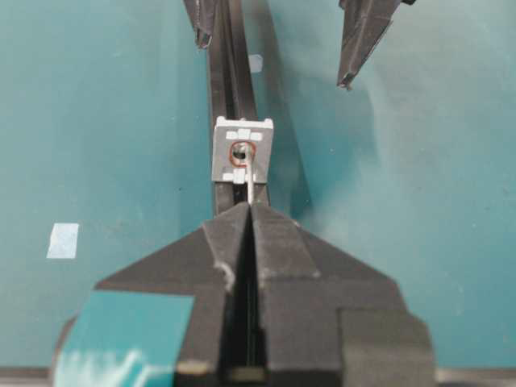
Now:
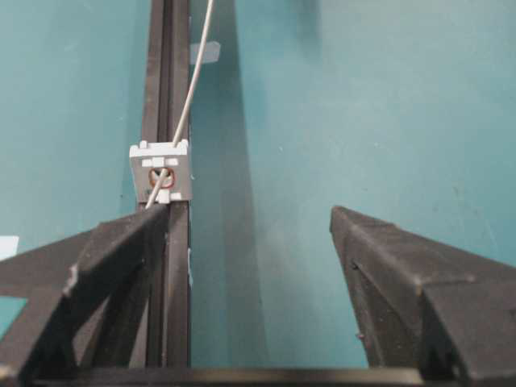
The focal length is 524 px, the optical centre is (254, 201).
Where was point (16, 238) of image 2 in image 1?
[76, 225]
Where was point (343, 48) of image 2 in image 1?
[380, 64]
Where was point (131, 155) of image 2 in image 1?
[218, 125]
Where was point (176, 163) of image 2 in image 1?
[259, 138]
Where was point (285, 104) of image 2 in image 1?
[330, 110]
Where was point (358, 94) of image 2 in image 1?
[399, 104]
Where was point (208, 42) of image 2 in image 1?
[252, 55]
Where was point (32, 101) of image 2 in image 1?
[84, 100]
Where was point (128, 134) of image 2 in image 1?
[181, 132]
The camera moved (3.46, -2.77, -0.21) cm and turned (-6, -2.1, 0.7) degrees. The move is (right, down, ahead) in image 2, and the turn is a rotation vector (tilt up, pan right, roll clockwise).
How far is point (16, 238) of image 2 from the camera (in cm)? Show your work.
In image 1: (76, 225)
Lens distortion: small
With the camera's turn undone = (76, 225) rotated by (6, 2.1, -0.7) degrees = (97, 172)
Shift in x = 97 - 16 = 81 px
Pixels from centre = 97 - 254 = -157 px
Depth = (focal length · move right - pixels from centre · move ahead) / shift = (524 · 3.46 - (-157) · (-0.21)) / 81 = (1813.04 - 32.97) / 81 = 1780.07 / 81 = 22.0 cm
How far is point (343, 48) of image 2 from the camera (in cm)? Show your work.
In image 1: (380, 64)
Lens distortion: small
With the camera's turn undone = (380, 64) rotated by (6, 2.1, -0.7) degrees = (403, 0)
Shift in x = 403 - 343 = 60 px
Pixels from centre = 403 - 254 = 149 px
Depth = (focal length · move right - pixels from centre · move ahead) / shift = (524 · 3.46 - 149 · (-0.21)) / 60 = (1813.04 - (-31.29)) / 60 = 1844.33 / 60 = 30.7 cm
